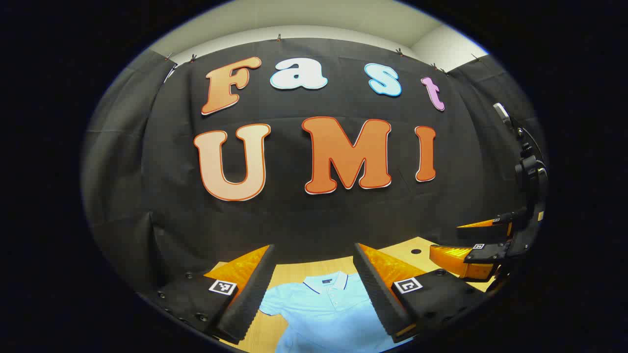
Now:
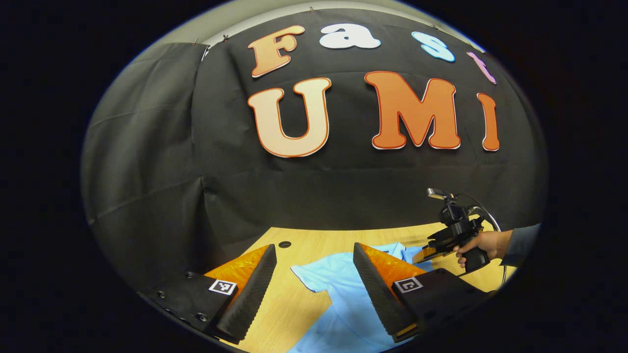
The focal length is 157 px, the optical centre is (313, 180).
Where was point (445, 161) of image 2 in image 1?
[376, 198]
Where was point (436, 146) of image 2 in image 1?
[366, 186]
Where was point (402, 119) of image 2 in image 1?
[333, 165]
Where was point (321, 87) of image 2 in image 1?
[261, 134]
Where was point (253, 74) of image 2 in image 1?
[202, 111]
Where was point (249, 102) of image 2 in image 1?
[195, 141]
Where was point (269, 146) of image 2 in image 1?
[212, 189]
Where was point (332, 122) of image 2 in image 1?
[269, 169]
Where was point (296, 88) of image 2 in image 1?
[238, 133]
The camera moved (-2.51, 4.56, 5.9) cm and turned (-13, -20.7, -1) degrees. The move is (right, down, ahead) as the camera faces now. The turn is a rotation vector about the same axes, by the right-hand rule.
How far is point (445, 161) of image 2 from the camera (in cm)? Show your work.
Match in image 1: (376, 198)
Lens distortion: too large to triangulate
Depth ~ 43.4 cm
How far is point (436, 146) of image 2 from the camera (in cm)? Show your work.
Match in image 1: (366, 186)
Lens distortion: too large to triangulate
Depth ~ 41.9 cm
